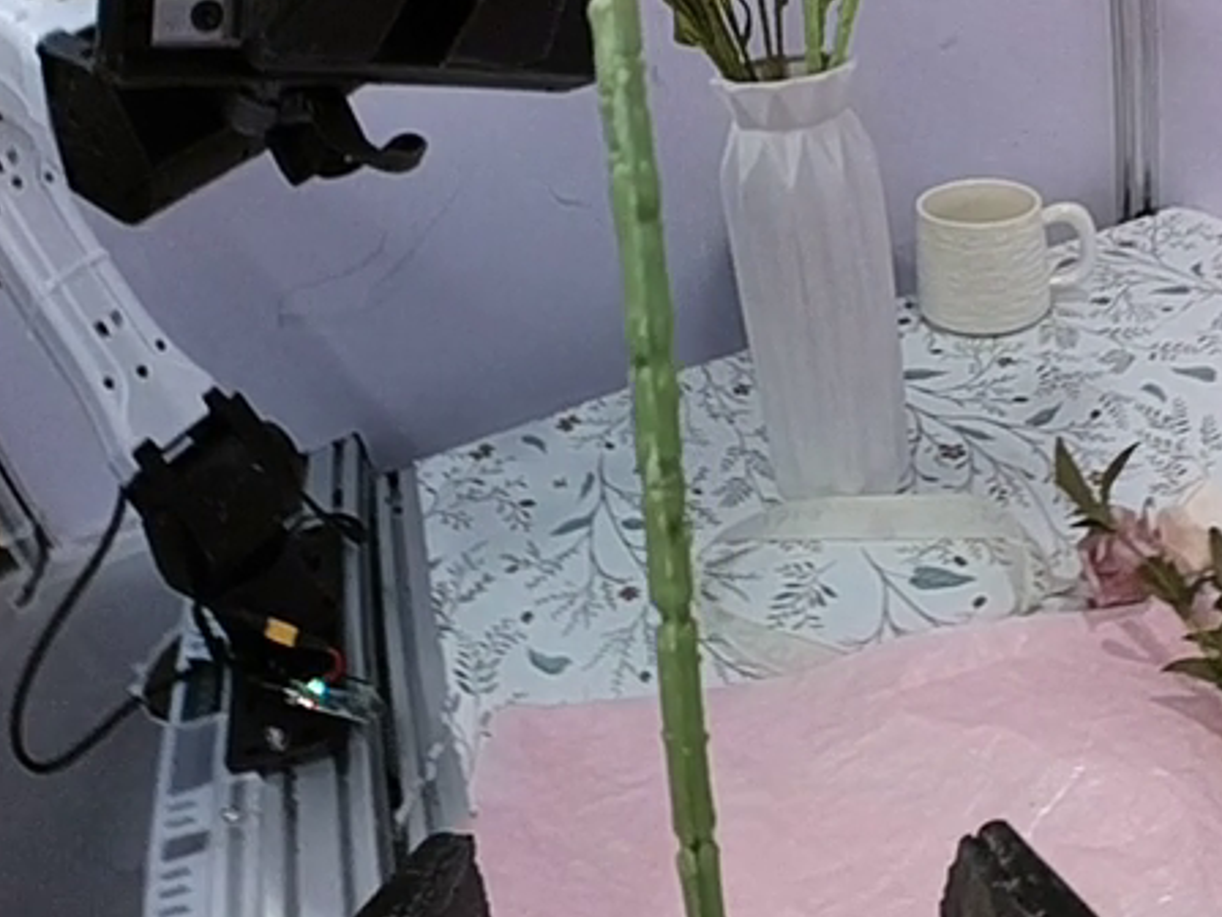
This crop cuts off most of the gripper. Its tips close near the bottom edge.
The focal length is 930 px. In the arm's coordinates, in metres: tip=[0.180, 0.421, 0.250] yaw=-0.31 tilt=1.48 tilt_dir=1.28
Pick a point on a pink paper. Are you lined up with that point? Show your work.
Pink paper: pixel (860, 765)
Spot straight below the gripper: below the picture
Error right in the picture ≈ 0.019 m
Error up in the picture ≈ 0.183 m
Picture right, in the arm's axes = (cos(yaw), sin(yaw)) = (cos(-0.31), sin(-0.31)) = (0.952, -0.305)
Picture up, in the arm's axes = (-sin(yaw), cos(yaw)) = (0.305, 0.952)
Move = error right × picture right + error up × picture up = 0.019 × (0.952, -0.305) + 0.183 × (0.305, 0.952) = (0.074, 0.168) m
Goal = tip + move = (0.180, 0.421) + (0.074, 0.168) = (0.254, 0.589) m
Distance to move = √(0.074² + 0.168²) = 0.184 m
Lined up (within 0.02 m)? 0.184 ≥ 0.02, so no
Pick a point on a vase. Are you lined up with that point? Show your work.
Vase: pixel (800, 184)
Spot straight below the gripper: below the picture
Error right in the picture ≈ 0.037 m
Error up in the picture ≈ 0.350 m
Picture right, in the arm's axes = (cos(yaw), sin(yaw)) = (cos(-0.31), sin(-0.31)) = (0.952, -0.305)
Picture up, in the arm's axes = (-sin(yaw), cos(yaw)) = (0.305, 0.952)
Move = error right × picture right + error up × picture up = 0.037 × (0.952, -0.305) + 0.350 × (0.305, 0.952) = (0.142, 0.322) m
Goal = tip + move = (0.180, 0.421) + (0.142, 0.322) = (0.322, 0.743) m
Distance to move = √(0.142² + 0.322²) = 0.352 m
Lined up (within 0.02 m)? 0.352 ≥ 0.02, so no
